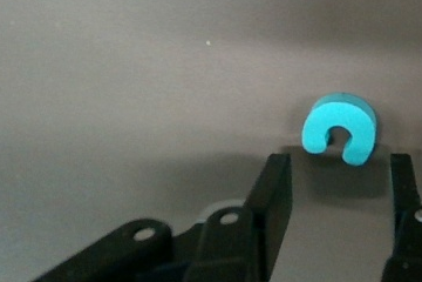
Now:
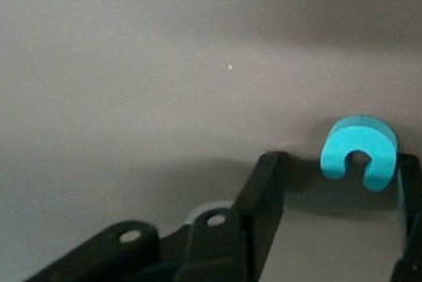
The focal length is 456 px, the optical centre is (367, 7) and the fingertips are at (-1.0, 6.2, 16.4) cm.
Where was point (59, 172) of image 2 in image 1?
[63, 165]
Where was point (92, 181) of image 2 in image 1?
[96, 174]
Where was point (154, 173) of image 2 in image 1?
[156, 166]
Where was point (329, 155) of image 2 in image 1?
[310, 130]
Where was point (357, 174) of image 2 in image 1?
[338, 149]
